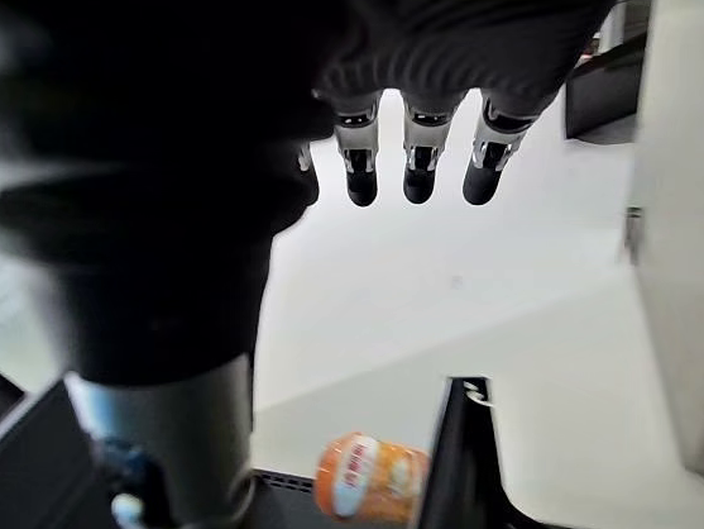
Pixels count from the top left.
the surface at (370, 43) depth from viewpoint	6 centimeters
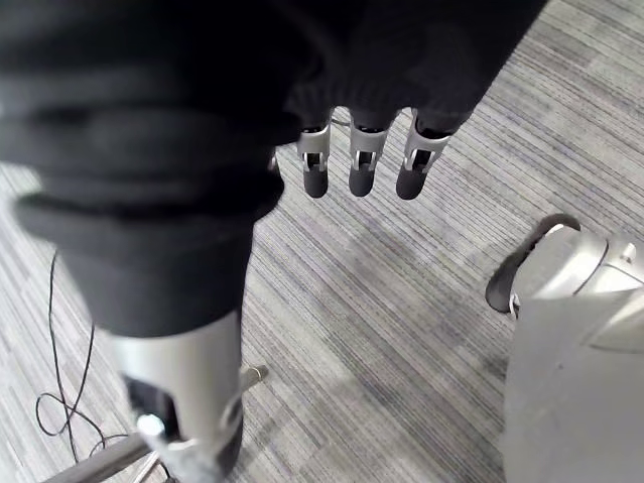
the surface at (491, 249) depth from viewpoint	56 centimeters
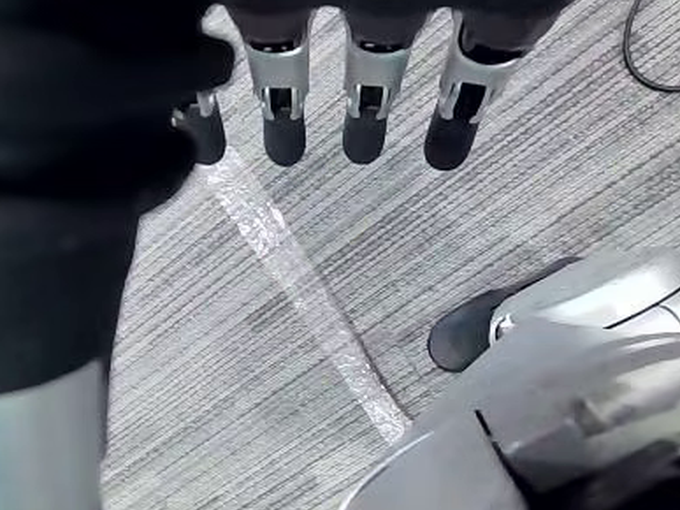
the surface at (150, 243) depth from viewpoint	67 centimeters
